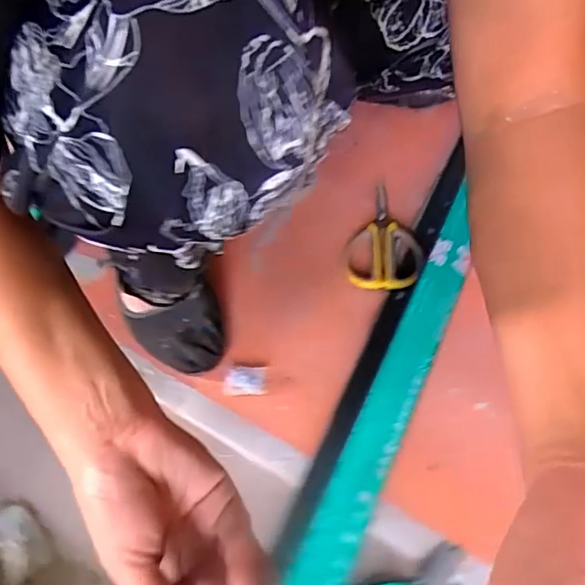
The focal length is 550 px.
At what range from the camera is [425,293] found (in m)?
0.57

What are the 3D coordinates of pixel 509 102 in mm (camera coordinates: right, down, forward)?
(120, -106, 307)

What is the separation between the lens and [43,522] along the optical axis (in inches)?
21.06

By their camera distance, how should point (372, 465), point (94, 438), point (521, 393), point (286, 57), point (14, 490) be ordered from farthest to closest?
1. point (14, 490)
2. point (372, 465)
3. point (94, 438)
4. point (521, 393)
5. point (286, 57)

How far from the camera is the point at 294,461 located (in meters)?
0.54

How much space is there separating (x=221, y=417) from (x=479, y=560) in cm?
27.6

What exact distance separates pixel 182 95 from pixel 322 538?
1.319 ft

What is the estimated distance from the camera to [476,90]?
322mm

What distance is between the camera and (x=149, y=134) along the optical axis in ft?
0.65

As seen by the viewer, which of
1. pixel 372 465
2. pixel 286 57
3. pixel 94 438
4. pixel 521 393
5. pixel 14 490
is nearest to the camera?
pixel 286 57

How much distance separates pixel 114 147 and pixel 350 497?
377mm

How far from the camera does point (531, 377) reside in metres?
0.27

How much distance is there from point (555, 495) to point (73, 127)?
0.24 m

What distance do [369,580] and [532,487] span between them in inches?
12.97

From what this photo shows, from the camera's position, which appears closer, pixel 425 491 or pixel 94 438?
pixel 94 438

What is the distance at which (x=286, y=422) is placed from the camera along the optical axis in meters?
0.56

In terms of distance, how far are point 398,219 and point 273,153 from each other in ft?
1.57

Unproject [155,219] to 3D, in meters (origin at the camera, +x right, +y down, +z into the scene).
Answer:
(-0.056, -0.030, 0.226)

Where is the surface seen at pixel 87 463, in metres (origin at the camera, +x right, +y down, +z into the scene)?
(-0.110, 0.091, 0.295)

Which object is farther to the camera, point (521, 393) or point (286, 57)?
point (521, 393)

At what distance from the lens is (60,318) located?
0.34m

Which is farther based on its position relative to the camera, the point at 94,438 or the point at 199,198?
the point at 94,438

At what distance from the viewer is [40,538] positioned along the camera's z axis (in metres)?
0.52
